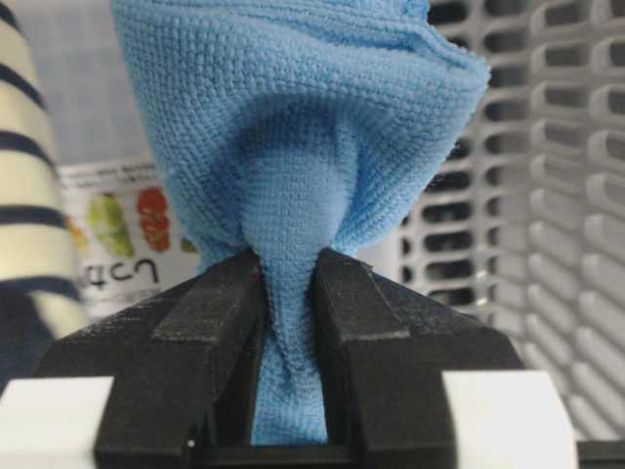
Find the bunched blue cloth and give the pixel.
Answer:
(294,137)

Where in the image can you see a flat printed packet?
[122, 245]

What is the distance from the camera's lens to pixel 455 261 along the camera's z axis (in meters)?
0.291
